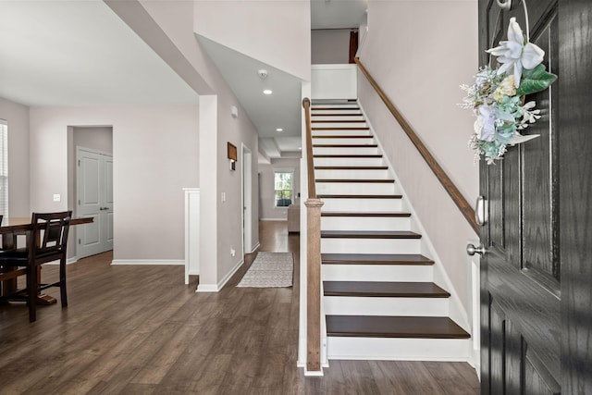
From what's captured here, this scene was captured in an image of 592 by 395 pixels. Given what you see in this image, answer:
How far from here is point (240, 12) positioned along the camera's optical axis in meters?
3.37

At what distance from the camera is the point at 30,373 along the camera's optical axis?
196 cm

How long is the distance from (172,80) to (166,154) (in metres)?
1.48

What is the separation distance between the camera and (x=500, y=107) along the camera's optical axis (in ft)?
2.52

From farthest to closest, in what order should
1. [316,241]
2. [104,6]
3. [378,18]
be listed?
[378,18], [104,6], [316,241]

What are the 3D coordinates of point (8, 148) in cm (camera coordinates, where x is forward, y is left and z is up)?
(482, 441, 75)

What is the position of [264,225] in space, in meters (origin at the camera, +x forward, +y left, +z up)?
(11.38, 1.16, -1.01)

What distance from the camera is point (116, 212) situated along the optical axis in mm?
5238

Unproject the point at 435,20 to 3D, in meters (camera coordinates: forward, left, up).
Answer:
(2.54, -1.12, 1.43)

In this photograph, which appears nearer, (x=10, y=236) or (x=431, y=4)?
(x=431, y=4)

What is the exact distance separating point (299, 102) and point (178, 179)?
2.35m

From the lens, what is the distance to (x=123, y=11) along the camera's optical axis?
2.10 metres

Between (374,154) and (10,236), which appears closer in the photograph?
(10,236)

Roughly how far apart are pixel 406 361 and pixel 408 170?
179 centimetres

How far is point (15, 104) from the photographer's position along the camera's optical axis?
496 centimetres

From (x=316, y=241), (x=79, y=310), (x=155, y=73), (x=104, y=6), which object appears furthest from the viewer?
(x=155, y=73)

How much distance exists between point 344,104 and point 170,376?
5632 mm

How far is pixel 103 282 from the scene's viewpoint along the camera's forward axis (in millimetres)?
4086

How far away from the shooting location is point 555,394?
637 mm

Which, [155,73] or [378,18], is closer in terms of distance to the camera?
[155,73]

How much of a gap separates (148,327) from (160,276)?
1896mm

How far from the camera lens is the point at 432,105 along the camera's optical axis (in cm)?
261

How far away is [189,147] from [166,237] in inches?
60.6
